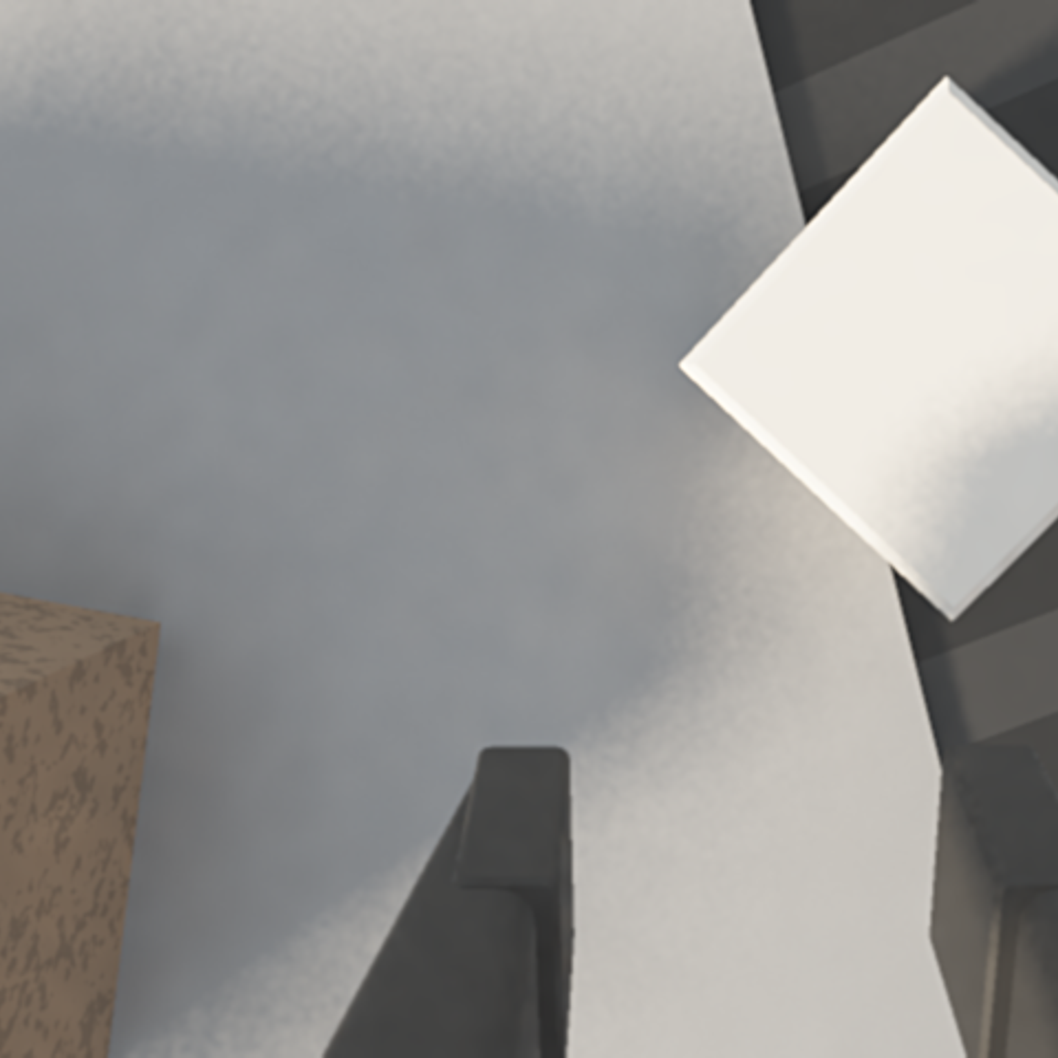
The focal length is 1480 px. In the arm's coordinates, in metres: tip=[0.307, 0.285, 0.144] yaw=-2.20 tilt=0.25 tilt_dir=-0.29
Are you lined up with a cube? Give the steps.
Cube: pixel (953, 351)
Going straight down, the gripper lands at: (756, 688)
Gap right in the image ≈ 0.019 m
Gap up in the image ≈ 0.044 m
Image right, in the arm's axes = (cos(yaw), sin(yaw)) = (cos(-2.20), sin(-2.20)) = (-0.589, -0.808)
Image up, in the arm's axes = (-sin(yaw), cos(yaw)) = (0.808, -0.589)
Move = gap right · image right + gap up · image up = 0.019 · (-0.589, -0.808) + 0.044 · (0.808, -0.589) = (0.024, -0.041) m
New position = tip + move = (0.307, 0.285) + (0.024, -0.041) = (0.331, 0.244) m
Length of the move = √(0.024² + (-0.041)²) = 0.048 m
Lined up (within 0.02 m)? 0.048 ≥ 0.02, so no
